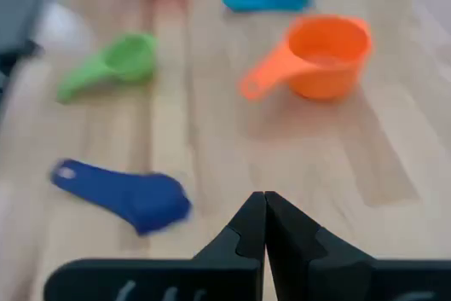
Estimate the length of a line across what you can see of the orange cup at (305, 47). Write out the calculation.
Actual span ≈ 8.0 cm
Opposite edges: (305, 17), (306, 96)
Span in the image = √((306 − 305)² + (96 − 17)²) = 79 px
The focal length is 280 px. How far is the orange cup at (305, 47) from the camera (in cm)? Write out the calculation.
Distance = focal length × actual span / span in the image = 280 × 8.0 / 79 = 28.4 cm
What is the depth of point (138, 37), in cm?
32.7
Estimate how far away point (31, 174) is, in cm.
27.6
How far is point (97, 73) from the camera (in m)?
0.313
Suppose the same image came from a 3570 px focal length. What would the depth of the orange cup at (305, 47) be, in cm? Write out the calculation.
Distance = focal length × actual span / span in the image = 3570 × 8.0 / 79 = 361.5 cm
